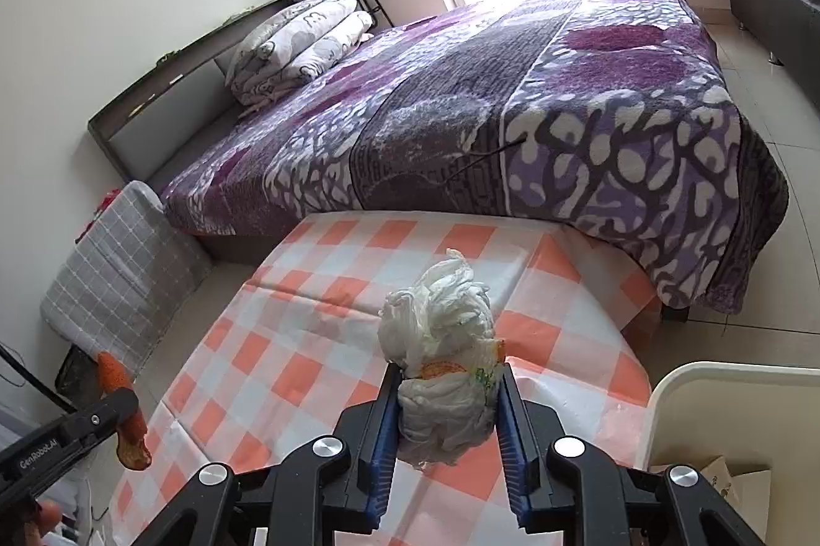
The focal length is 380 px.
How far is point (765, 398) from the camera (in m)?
0.22
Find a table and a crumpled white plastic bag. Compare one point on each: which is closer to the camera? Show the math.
Table: pixel (303, 324), depth ≈ 44.7 cm
Crumpled white plastic bag: pixel (445, 336), depth ≈ 11.1 cm
Compare the depths: 11.1 < 44.7
Answer: crumpled white plastic bag
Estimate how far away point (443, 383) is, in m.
0.11
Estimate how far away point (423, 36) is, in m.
1.17
